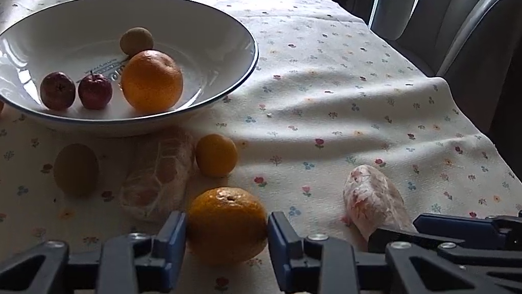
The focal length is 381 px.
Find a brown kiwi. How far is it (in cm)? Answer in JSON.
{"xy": [137, 39], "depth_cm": 30.8}
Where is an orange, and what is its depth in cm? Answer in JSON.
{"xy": [227, 226], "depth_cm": 14.0}
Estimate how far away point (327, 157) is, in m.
0.25
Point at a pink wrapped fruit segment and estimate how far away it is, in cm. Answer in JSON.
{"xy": [374, 201], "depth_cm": 19.2}
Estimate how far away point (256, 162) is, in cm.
24.1
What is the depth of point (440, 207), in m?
0.22
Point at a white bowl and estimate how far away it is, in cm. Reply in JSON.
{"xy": [248, 54], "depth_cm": 27.7}
